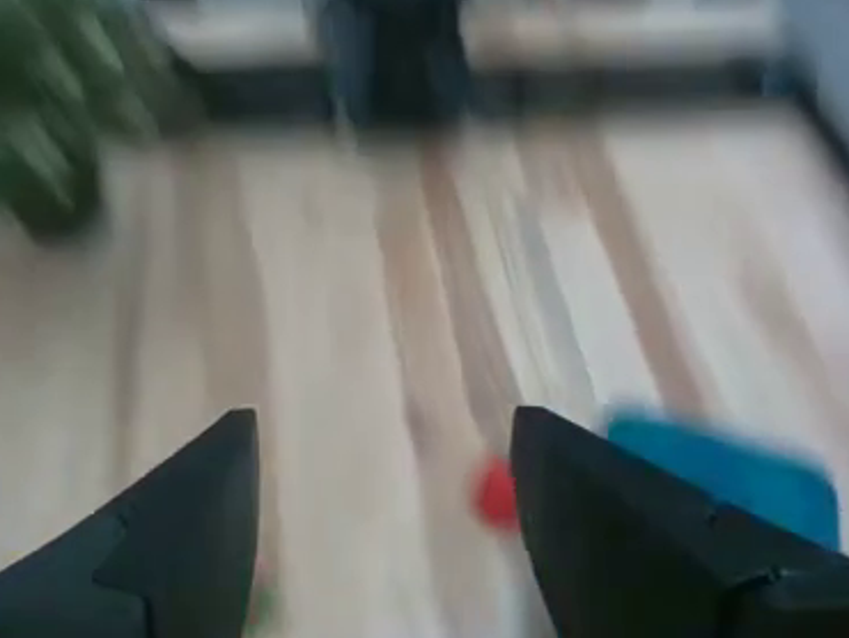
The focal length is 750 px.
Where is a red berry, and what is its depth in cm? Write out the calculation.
Position in the image: (494, 496)
Opposite edges: (496, 457), (496, 528)
Size in the image = 528 - 457 = 71 px
Physical size ~ 4.5 cm
Depth = focal length * physical size / size in the image = 750 * 4.5 / 71 = 47.5 cm
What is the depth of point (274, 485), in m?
0.465
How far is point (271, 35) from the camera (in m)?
0.722
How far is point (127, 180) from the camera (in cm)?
61.5
